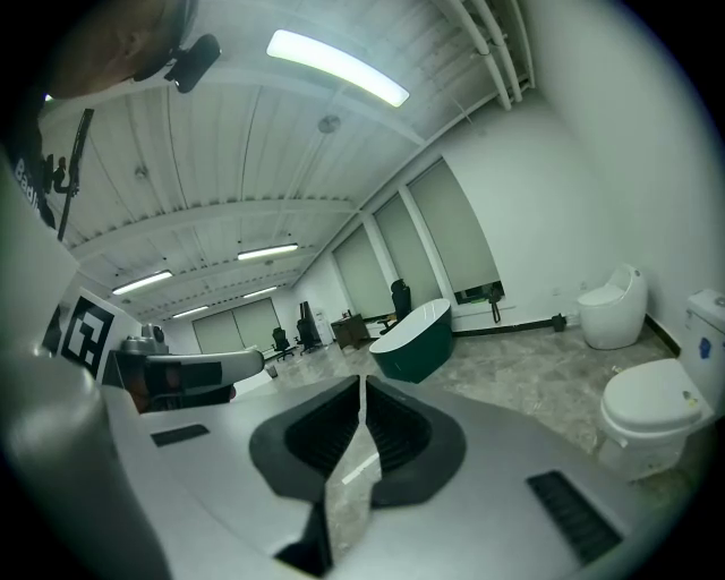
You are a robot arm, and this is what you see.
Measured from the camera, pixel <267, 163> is 1.47 meters away.
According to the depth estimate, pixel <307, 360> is 4.21 meters from the camera.
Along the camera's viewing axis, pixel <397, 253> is 2.98 meters out.
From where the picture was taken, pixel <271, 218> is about 2.39 meters away.
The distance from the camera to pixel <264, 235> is 2.74 meters.
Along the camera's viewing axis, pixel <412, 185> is 2.38 meters out.
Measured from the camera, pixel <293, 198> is 2.26 meters away.
